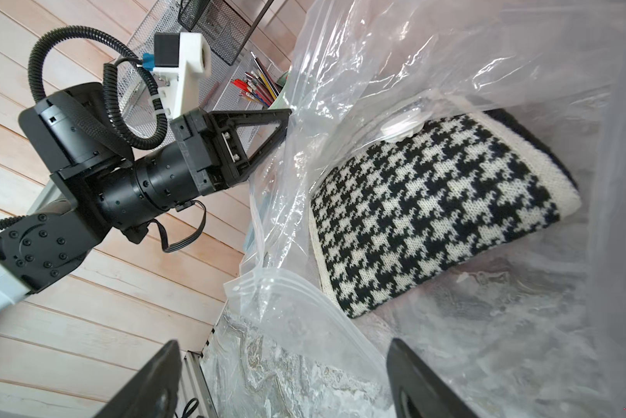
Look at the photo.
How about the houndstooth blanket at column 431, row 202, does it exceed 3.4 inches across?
yes
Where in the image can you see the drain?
no drain visible
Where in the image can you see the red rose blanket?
not in frame
